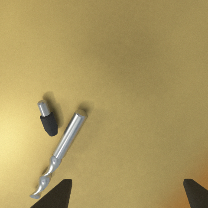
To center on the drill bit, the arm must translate left.
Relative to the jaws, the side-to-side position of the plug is 7 centimeters left.
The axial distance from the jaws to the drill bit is 7 centimeters.
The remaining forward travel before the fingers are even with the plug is 7 centimeters.
